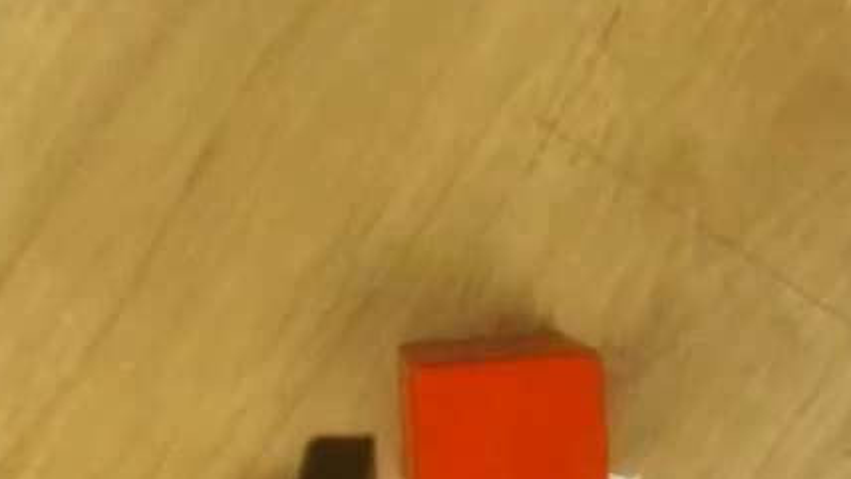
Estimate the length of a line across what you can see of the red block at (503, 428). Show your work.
True size ~ 3.4 cm
Edges: (401, 436), (605, 422)
Apparent size = sqrt((605 - 401)**2 + (436 - 422)**2) = 204 px
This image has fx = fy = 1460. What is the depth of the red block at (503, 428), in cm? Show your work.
Distance from the camera = focal length * true size / apparent size = 1460 * 3.4 / 204 = 24.3 cm
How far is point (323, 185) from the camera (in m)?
0.268
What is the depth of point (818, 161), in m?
0.281
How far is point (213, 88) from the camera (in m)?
0.263
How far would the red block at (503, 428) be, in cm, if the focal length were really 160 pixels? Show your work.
Distance from the camera = focal length * true size / apparent size = 160 * 3.4 / 204 = 2.7 cm
